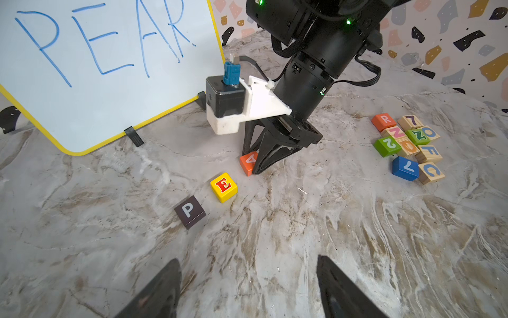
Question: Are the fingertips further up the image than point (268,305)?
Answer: yes

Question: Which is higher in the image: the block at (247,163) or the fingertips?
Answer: the block at (247,163)

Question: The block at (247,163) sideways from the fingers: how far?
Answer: left: 0.005 m

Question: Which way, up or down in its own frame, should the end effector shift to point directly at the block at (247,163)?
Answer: down

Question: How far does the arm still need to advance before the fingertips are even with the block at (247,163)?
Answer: 0.189 m

